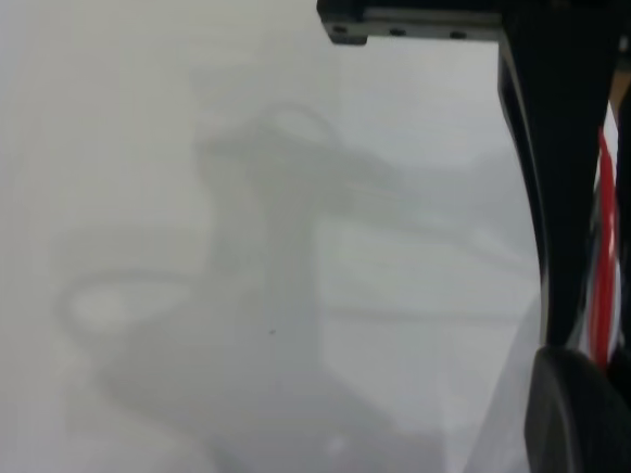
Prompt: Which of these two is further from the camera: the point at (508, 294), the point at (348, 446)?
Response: the point at (508, 294)

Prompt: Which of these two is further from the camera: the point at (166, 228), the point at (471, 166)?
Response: the point at (471, 166)

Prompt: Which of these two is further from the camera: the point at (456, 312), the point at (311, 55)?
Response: the point at (311, 55)

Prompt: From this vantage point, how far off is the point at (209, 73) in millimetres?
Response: 466 mm

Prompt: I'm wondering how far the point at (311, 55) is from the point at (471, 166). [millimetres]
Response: 151 mm

